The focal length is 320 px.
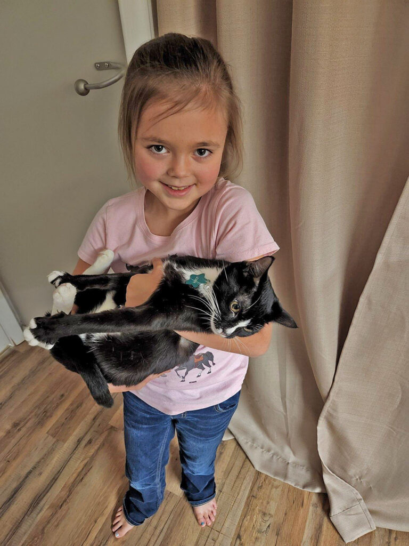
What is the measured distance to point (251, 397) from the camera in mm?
1267

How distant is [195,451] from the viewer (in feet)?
3.15

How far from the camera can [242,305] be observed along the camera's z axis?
645mm

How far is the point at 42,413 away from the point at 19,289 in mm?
609

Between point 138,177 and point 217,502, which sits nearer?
point 138,177

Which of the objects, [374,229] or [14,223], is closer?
[374,229]

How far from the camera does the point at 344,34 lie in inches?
23.4

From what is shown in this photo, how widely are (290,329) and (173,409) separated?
447mm

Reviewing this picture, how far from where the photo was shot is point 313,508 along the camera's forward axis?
1.16m

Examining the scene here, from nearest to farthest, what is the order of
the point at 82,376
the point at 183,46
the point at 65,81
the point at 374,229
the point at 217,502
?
the point at 183,46 → the point at 82,376 → the point at 374,229 → the point at 65,81 → the point at 217,502

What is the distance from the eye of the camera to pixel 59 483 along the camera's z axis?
1205 mm

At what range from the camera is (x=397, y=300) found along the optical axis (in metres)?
0.78

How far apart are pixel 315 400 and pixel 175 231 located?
2.69ft

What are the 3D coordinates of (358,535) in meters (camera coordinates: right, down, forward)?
(0.53, 0.90, 1.08)

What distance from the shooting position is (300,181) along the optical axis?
2.37 feet

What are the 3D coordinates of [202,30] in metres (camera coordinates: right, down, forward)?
(0.00, -0.59, 0.77)

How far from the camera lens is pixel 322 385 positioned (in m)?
0.97

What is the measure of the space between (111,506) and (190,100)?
1336 mm

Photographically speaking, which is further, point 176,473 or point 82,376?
point 176,473

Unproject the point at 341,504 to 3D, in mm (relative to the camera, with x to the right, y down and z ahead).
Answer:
(487, 819, 1119)

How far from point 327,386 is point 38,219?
1.24 m

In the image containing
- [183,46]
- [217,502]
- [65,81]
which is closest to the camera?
[183,46]

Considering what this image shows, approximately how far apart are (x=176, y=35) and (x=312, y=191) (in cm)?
41
